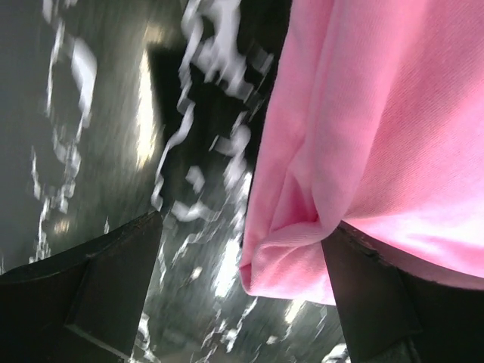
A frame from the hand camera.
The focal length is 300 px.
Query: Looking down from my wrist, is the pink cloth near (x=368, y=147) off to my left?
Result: No
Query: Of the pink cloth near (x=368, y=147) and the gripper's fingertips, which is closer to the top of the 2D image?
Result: The pink cloth near (x=368, y=147)
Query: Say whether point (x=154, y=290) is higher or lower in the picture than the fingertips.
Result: Lower
